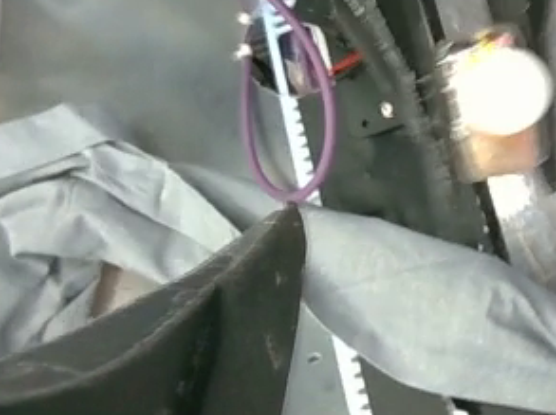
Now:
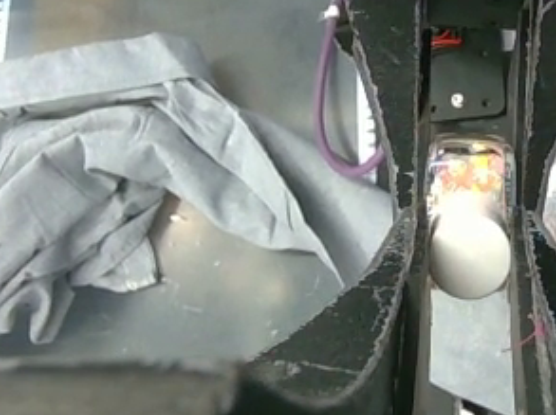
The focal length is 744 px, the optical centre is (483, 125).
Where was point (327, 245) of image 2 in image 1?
hidden
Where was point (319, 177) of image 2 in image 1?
[264, 211]
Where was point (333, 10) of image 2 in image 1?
[244, 49]
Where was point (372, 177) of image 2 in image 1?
[316, 199]
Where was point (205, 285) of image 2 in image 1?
hidden
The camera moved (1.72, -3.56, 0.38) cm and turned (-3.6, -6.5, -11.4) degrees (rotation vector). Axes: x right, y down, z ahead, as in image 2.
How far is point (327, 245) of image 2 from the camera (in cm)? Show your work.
In image 1: hidden, so can't triangulate
Estimated depth ≈ 51.1 cm
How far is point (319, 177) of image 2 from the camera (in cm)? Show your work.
In image 1: (264, 211)
Lens distortion: small
With the camera's turn undone = (264, 211) rotated by (3.6, 6.5, 11.4) degrees = (346, 127)
Shift in y = 127 - 177 = -50 px
Pixels from centre = 127 - 125 = 2 px
Depth = (focal length * move down - pixels from centre * move ahead) / shift = (744 * (-3.56) - 2 * 0.38) / (-50) = (-2648.64 - 0.76) / (-50) = -2649.4 / (-50) = 53.0 cm
